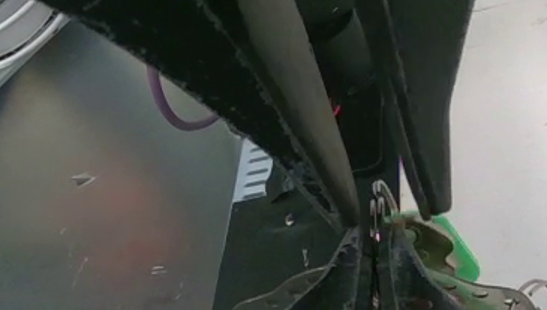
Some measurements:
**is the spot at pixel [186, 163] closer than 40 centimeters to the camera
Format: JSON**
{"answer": false}

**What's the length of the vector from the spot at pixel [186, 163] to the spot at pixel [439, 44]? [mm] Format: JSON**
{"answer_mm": 447}

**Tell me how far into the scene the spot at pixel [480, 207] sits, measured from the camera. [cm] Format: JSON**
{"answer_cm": 38.8}

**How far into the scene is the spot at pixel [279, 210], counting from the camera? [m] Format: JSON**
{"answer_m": 0.458}

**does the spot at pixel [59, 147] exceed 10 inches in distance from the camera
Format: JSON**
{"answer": true}

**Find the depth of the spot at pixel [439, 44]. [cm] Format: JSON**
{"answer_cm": 9.7}

